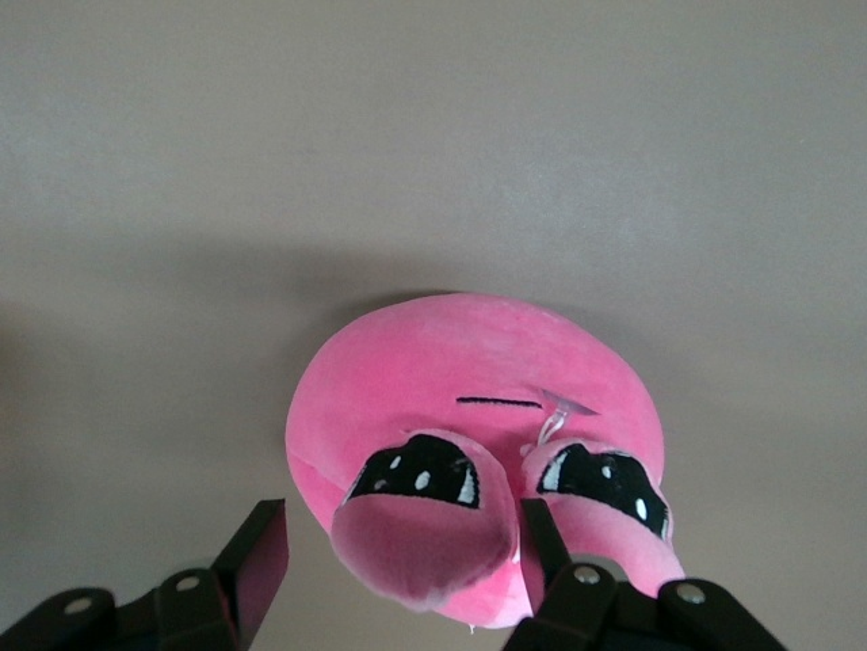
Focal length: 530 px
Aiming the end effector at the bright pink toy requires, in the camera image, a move up.
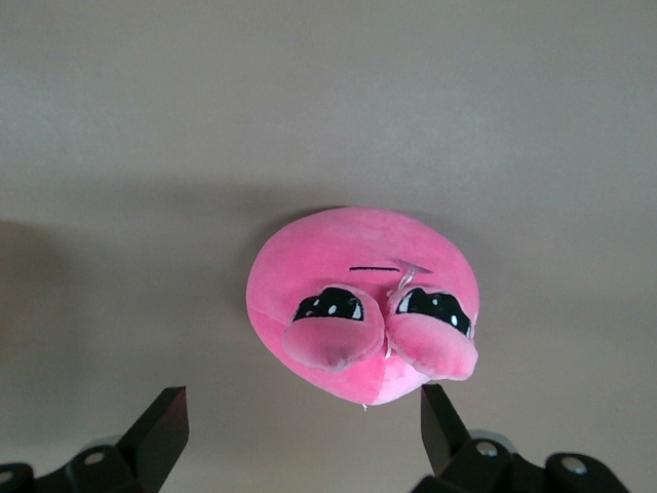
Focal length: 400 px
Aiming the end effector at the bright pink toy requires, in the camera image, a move up.
